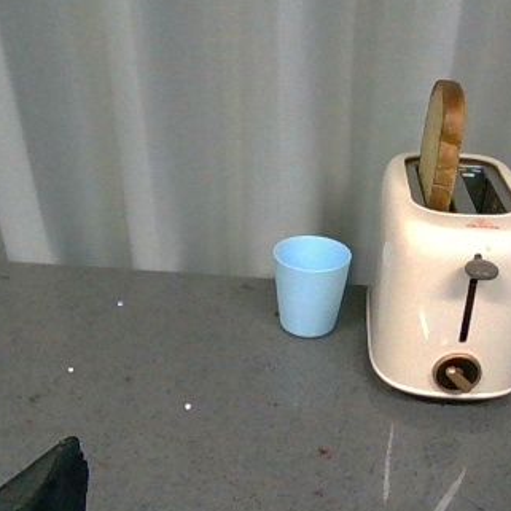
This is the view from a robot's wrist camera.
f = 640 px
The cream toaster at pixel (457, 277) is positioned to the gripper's right.
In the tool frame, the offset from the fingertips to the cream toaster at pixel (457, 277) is 122 mm to the right, 143 mm down and 368 mm forward.
